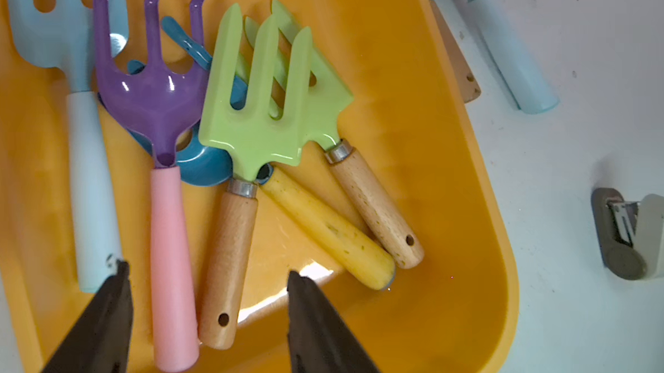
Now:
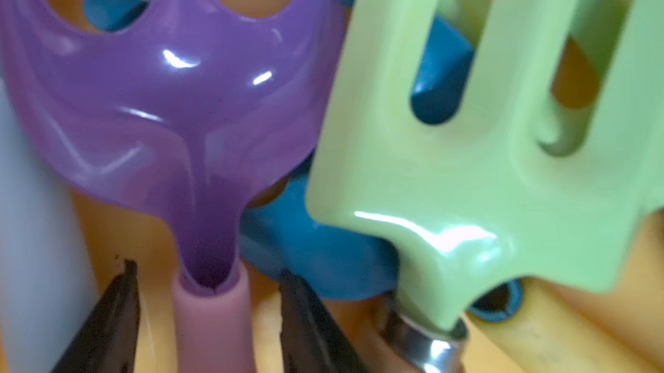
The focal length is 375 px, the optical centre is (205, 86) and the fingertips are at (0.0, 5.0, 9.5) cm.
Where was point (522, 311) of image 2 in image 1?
[271, 173]
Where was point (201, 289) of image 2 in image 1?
[163, 166]
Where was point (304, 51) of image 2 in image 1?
[195, 85]
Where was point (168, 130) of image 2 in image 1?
[151, 108]
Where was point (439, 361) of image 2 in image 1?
[249, 192]
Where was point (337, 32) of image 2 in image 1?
[205, 79]
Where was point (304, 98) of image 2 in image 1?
[196, 101]
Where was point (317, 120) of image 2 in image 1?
[201, 108]
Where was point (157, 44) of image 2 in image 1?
[150, 80]
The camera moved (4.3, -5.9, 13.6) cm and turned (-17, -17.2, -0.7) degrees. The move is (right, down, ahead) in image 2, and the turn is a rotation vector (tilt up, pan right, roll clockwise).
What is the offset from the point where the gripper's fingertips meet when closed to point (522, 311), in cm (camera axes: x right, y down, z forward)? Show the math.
Same point in image 1: (271, 173)
Lens distortion: small
With the camera's turn undone = (271, 173) rotated by (17, 17.2, 0.7) degrees = (394, 64)
Parallax in y = 64 - 311 = -247 px
Pixels from centre = 64 - 86 = -22 px
Depth = (focal length × move down - pixels from centre × move ahead) / parallax = (375 × (-5.9) - (-22) × 13.6) / (-247) = (-2212.5 - (-299.2)) / (-247) = -1913.3 / (-247) = 7.7 cm
Right of the camera ≈ 6.6 cm
Down from the camera ≈ 4.4 cm
Offset = (right, down, depth) - fingertips = (6.6, 4.4, 7.7) - (0.0, 5.0, 9.5) = (6.6, -0.6, -1.8) cm
Is that point where the fingertips would close? no
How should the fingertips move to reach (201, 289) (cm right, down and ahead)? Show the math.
Same point in image 1: (163, 166)
Lens distortion: small
With the camera's turn undone = (163, 166) rotated by (17, 17.2, 0.7) degrees = (277, 53)
Parallax in y = 53 - 289 = -236 px
Pixels from centre = 53 - 86 = -33 px
Depth = (focal length × move down - pixels from centre × move ahead) / parallax = (375 × (-5.9) - (-33) × 13.6) / (-236) = (-2212.5 - (-448.8)) / (-236) = -1763.7 / (-236) = 7.5 cm
Right of the camera ≈ -0.1 cm
Down from the camera ≈ 3.8 cm
Offset = (right, down, depth) - fingertips = (-0.1, 3.8, 7.5) - (0.0, 5.0, 9.5) = (-0.1, -1.2, -2.0) cm
Is that point where the fingertips would close? no
